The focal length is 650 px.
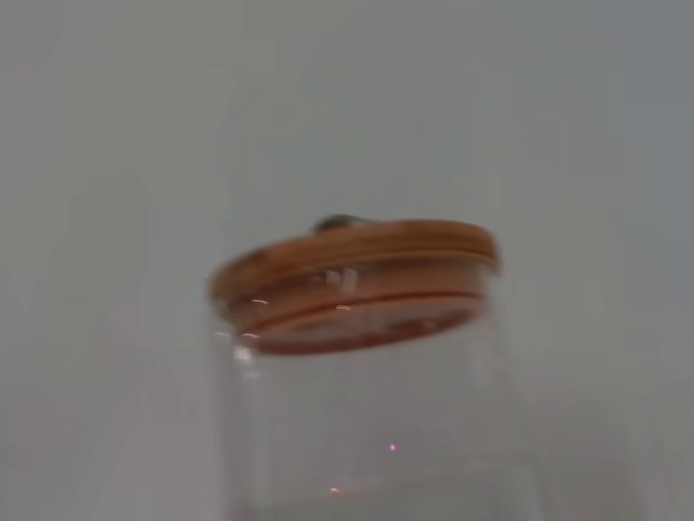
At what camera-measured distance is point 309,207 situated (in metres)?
0.419

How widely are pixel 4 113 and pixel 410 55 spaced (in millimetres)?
290

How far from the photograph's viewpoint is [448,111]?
15.96 inches

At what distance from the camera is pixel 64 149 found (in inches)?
18.11

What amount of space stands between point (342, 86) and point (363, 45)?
31 mm

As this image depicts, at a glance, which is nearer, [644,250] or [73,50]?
[644,250]

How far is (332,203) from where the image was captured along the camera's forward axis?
41.7 cm

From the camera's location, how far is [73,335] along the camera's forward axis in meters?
0.435

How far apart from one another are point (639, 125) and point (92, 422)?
369 millimetres

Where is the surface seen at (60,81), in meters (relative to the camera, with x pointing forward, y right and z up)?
(0.469, -0.208, 0.127)

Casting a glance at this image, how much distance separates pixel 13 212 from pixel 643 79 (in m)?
0.409

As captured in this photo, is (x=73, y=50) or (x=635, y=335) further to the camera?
(x=73, y=50)

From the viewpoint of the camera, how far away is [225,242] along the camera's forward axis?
0.427 meters

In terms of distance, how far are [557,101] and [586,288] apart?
104mm

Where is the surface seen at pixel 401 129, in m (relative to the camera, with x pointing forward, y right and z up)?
(0.416, 0.030, 0.084)

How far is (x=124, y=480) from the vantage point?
40.9 cm

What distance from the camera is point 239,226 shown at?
1.400ft

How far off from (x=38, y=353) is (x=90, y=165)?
0.130 meters

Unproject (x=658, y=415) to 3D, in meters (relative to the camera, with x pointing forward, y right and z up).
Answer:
(0.350, 0.161, -0.081)

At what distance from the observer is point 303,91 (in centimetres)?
43.4
